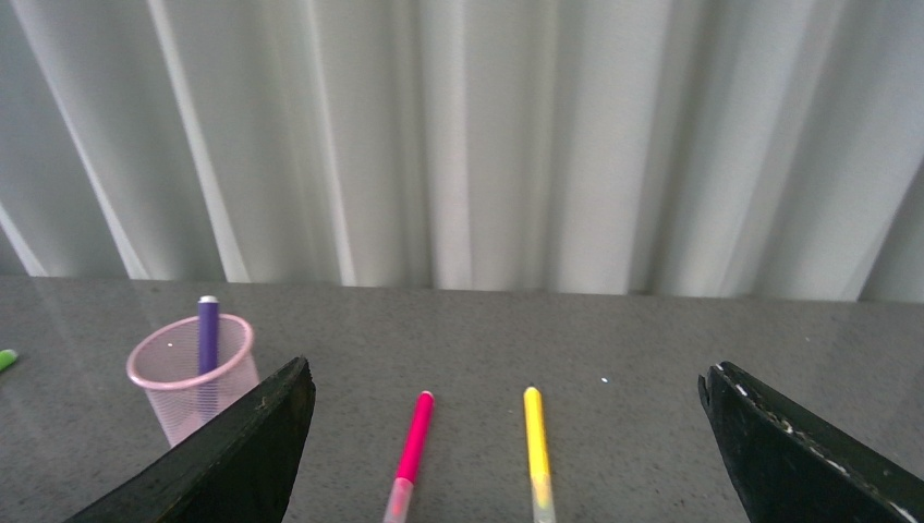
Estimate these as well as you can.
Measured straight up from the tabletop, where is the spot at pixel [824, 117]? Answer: Approx. 23.2 cm
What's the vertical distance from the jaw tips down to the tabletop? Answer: Approx. 26.6 cm
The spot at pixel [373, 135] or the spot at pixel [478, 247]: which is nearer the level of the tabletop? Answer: The spot at pixel [478, 247]
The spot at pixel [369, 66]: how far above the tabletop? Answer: Approx. 28.8 cm
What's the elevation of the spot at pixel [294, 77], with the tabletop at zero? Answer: Approx. 27.4 cm
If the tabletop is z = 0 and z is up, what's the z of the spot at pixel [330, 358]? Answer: Approx. 0.0 cm
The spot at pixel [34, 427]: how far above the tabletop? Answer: Approx. 0.0 cm
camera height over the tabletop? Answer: Approx. 33.4 cm
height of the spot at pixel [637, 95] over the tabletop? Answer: Approx. 26.0 cm
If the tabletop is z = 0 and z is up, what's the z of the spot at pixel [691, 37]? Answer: Approx. 31.5 cm
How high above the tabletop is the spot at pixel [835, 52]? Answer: Approx. 30.2 cm
